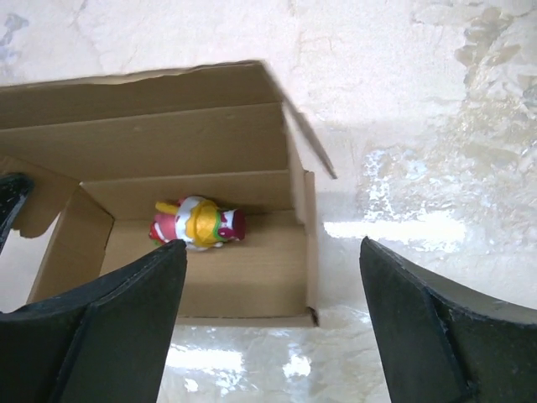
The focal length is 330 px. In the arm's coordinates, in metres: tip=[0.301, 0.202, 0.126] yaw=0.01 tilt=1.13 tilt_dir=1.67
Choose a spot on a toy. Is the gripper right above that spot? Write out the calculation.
Toy: at (196, 222)
Going straight down, the gripper lands at: (299, 264)
Gap right in the image: about -0.066 m
Gap up in the image: about 0.026 m
Image right, in the arm's axes = (cos(yaw), sin(yaw)) = (cos(0.01), sin(0.01)) = (1.000, 0.010)
Image up, in the arm's axes = (-sin(yaw), cos(yaw)) = (-0.010, 1.000)
Move = gap right * image right + gap up * image up = -0.066 * (1.000, 0.010) + 0.026 * (-0.010, 1.000) = (-0.066, 0.025) m
New position = tip + move = (0.301, 0.202) + (-0.066, 0.025) = (0.235, 0.227) m
Distance to move = sqrt((-0.066)^2 + 0.025^2) = 0.071 m
Lined up (within 0.02 m)? 0.071 >= 0.02, so no
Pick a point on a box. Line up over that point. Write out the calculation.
Box: at (109, 146)
Going straight down, the gripper lands at: (299, 264)
Gap right in the image: about -0.094 m
Gap up in the image: about 0.059 m
Image right, in the arm's axes = (cos(yaw), sin(yaw)) = (cos(0.01), sin(0.01)) = (1.000, 0.010)
Image up, in the arm's axes = (-sin(yaw), cos(yaw)) = (-0.010, 1.000)
Move = gap right * image right + gap up * image up = -0.094 * (1.000, 0.010) + 0.059 * (-0.010, 1.000) = (-0.095, 0.058) m
New position = tip + move = (0.301, 0.202) + (-0.095, 0.058) = (0.206, 0.260) m
Distance to move = sqrt((-0.095)^2 + 0.058^2) = 0.111 m
Lined up before the move (within 0.02 m)? 0.111 >= 0.02, so no
